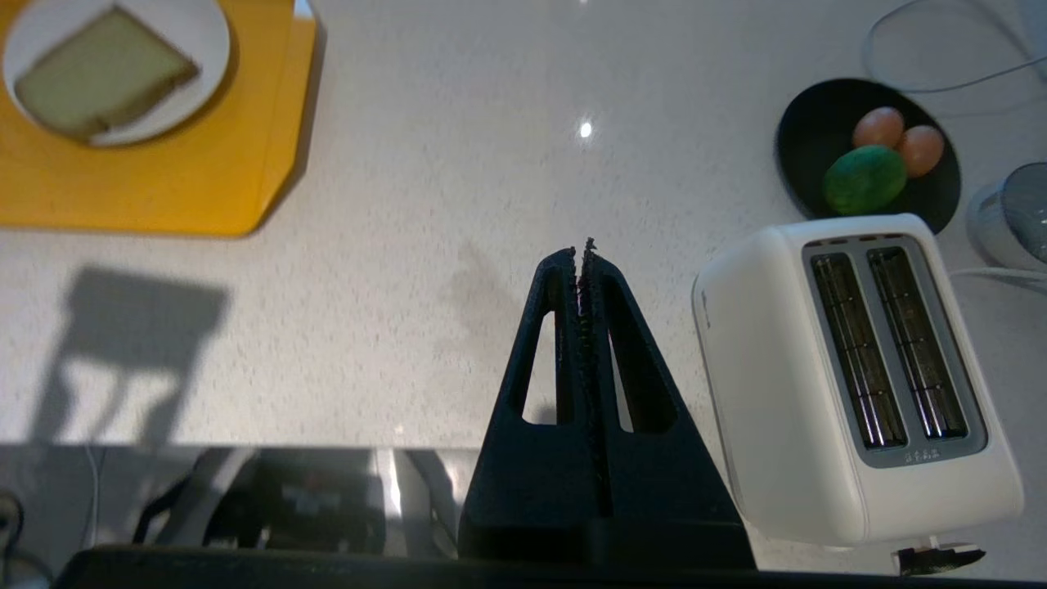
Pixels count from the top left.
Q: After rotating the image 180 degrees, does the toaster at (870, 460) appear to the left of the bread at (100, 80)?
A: Yes.
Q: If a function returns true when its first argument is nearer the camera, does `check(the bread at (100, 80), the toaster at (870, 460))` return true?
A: No.
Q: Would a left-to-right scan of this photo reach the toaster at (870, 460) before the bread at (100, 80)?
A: No.
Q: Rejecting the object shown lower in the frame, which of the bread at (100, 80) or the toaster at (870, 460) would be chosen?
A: The bread.
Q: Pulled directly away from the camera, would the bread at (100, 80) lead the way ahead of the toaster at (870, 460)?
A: Yes.
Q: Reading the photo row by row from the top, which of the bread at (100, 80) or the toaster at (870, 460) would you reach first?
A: The bread.
